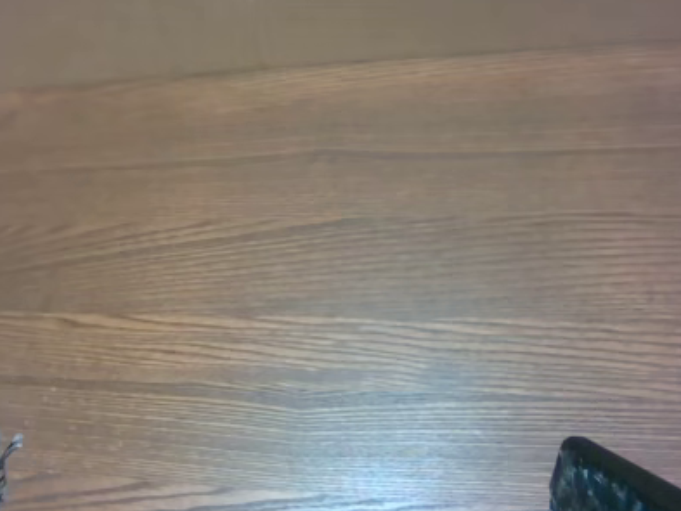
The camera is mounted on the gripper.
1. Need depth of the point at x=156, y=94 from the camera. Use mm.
761 millimeters or so.
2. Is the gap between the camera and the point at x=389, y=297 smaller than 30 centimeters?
No.
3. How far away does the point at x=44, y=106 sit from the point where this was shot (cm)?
77.2 centimeters.
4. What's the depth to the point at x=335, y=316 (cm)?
The depth is 55.6 centimeters.
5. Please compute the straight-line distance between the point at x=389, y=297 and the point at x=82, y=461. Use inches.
Roughly 12.9 inches in a straight line.
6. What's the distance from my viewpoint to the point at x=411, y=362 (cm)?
Roughly 52.5 centimeters from the viewpoint.
